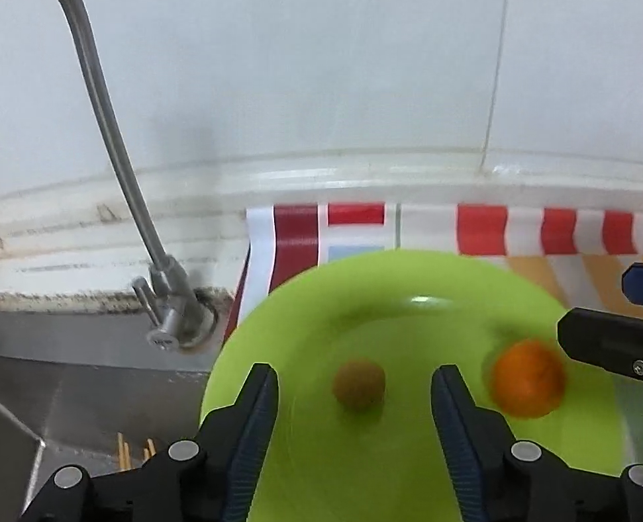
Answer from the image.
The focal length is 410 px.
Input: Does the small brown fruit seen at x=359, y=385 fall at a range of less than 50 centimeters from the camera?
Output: Yes.
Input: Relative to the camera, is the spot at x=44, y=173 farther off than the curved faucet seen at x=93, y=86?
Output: Yes.
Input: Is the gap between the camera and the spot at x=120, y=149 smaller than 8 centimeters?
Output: No.
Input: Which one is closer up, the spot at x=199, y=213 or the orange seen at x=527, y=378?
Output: orange seen at x=527, y=378
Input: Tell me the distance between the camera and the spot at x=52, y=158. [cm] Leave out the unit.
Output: 28.6
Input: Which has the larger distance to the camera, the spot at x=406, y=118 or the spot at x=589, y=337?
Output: spot at x=406, y=118
